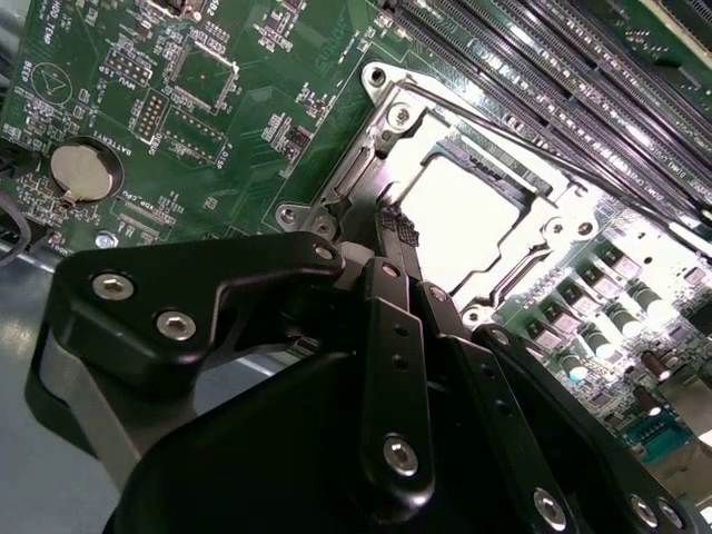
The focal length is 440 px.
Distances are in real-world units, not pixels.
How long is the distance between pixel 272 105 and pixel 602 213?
0.123 meters

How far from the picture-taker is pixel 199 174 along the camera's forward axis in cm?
15.3

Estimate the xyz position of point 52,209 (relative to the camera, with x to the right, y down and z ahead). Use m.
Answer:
(-0.110, -0.020, 0.159)

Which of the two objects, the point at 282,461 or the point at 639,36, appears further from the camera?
the point at 639,36

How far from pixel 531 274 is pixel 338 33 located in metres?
0.108

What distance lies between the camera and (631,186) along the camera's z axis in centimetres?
15.3

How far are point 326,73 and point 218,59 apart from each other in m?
0.033

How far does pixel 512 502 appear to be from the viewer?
2.51 inches

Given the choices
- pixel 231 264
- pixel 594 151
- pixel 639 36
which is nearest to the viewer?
pixel 231 264

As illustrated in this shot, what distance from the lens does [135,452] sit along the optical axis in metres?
0.061

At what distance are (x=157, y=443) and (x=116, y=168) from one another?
0.388 feet

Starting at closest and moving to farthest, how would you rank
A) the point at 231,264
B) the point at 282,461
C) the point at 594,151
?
the point at 282,461, the point at 231,264, the point at 594,151

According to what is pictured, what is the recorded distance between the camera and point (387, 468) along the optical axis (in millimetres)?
61

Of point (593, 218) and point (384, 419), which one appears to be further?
point (593, 218)

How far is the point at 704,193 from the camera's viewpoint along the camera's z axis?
0.504 ft

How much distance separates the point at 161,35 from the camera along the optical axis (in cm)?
13.1

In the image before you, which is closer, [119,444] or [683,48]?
[119,444]

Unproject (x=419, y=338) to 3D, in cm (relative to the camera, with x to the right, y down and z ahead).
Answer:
(1.4, 1.6, 9.4)

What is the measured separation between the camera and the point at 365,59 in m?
0.135

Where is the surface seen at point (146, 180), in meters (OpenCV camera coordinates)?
(-0.073, -0.029, 0.154)

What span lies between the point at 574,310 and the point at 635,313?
0.027 metres

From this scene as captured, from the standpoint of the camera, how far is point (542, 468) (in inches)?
2.85
